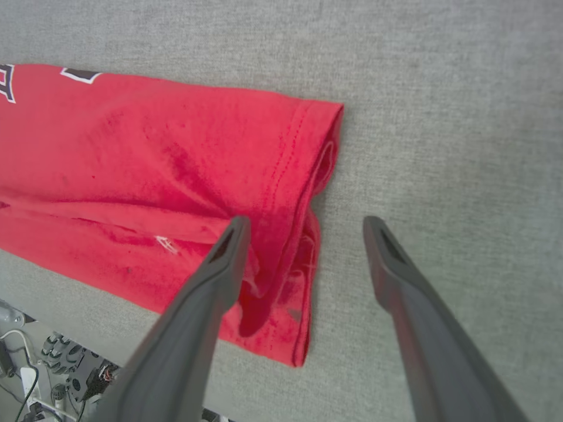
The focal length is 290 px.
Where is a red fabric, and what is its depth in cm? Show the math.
Position in the image: (102, 162)
Edges: (105, 290), (138, 77)
Span in the image = sqrt((138 - 105)**2 + (290 - 77)**2) = 216 px
Real span ~ 14.3 cm
Distance from the camera = focal length * real span / span in the image = 290 * 14.3 / 216 = 19.2 cm
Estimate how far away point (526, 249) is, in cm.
11.6
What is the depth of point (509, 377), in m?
0.12
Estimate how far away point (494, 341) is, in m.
0.12
